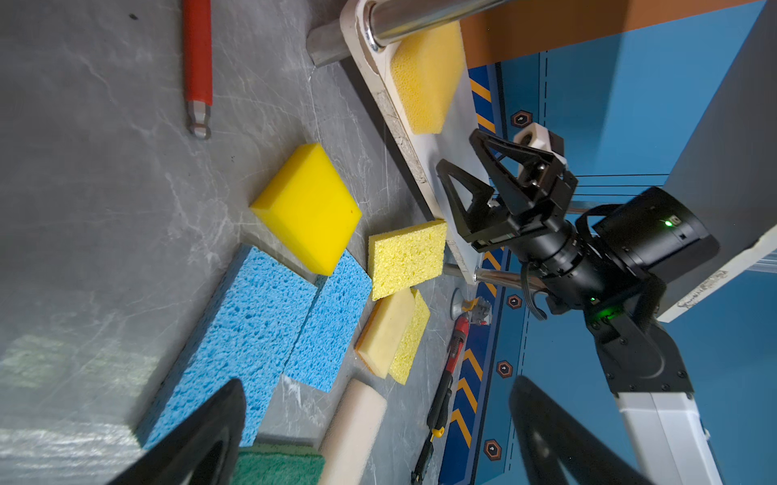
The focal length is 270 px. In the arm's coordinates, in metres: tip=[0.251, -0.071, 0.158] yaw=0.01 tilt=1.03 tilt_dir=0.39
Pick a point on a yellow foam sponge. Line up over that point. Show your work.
Yellow foam sponge: pixel (306, 206)
Spot straight below the gripper: (179, 306)
Offset right in the picture ≈ 0.081 m
Offset up in the picture ≈ 0.056 m
Picture right, in the arm's axes = (cos(yaw), sin(yaw)) = (cos(0.01), sin(0.01)) = (1.000, 0.010)
Picture up, in the arm's axes = (-sin(yaw), cos(yaw)) = (-0.010, 1.000)
Move = offset right × picture right + offset up × picture up = 0.081 × (1.000, 0.010) + 0.056 × (-0.010, 1.000) = (0.080, 0.057) m
Goal = tip + move = (0.251, -0.071) + (0.080, 0.057) = (0.331, -0.014) m
Distance to move = √(0.080² + 0.057²) = 0.098 m
Lined up before moving (within 0.02 m)? 0.098 ≥ 0.02, so no
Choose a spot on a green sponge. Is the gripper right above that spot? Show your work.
Green sponge: pixel (268, 463)
Spot straight below the gripper: (179, 306)
Offset right in the picture ≈ 0.043 m
Offset up in the picture ≈ -0.133 m
Picture right, in the arm's axes = (cos(yaw), sin(yaw)) = (cos(0.01), sin(0.01)) = (1.000, 0.010)
Picture up, in the arm's axes = (-sin(yaw), cos(yaw)) = (-0.010, 1.000)
Move = offset right × picture right + offset up × picture up = 0.043 × (1.000, 0.010) + (-0.133) × (-0.010, 1.000) = (0.044, -0.133) m
Goal = tip + move = (0.251, -0.071) + (0.044, -0.133) = (0.295, -0.204) m
Distance to move = √(0.044² + (-0.133)²) = 0.140 m
Lined up (within 0.02 m)? 0.140 ≥ 0.02, so no
